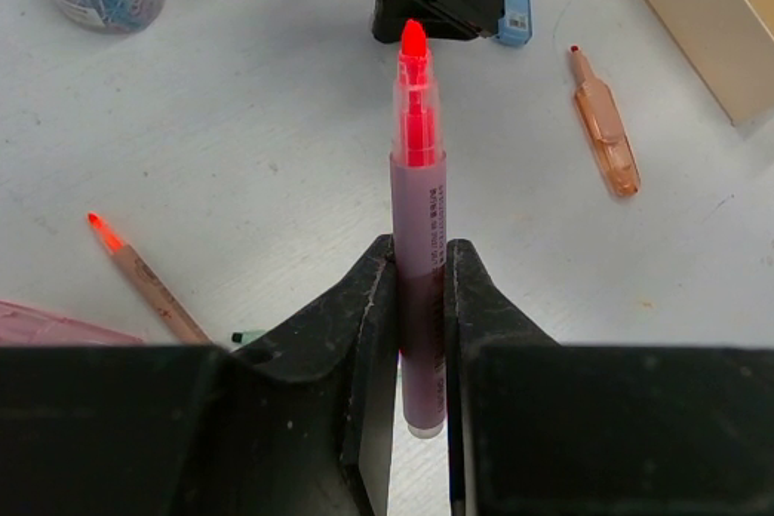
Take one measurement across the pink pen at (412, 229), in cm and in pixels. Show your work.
Actual size: about 1.0 cm
Edge pixels: (393, 230), (443, 229)
Size in the image = sqrt((443 - 393)^2 + (230 - 229)^2) = 50 px
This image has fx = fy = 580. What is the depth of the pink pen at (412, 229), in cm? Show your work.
Depth = focal length * actual size / size in the image = 580 * 1.0 / 50 = 11.6 cm
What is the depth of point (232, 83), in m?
0.35
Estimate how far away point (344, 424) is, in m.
0.07
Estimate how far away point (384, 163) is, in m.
0.37
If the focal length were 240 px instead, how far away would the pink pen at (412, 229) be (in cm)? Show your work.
Depth = focal length * actual size / size in the image = 240 * 1.0 / 50 = 4.8 cm
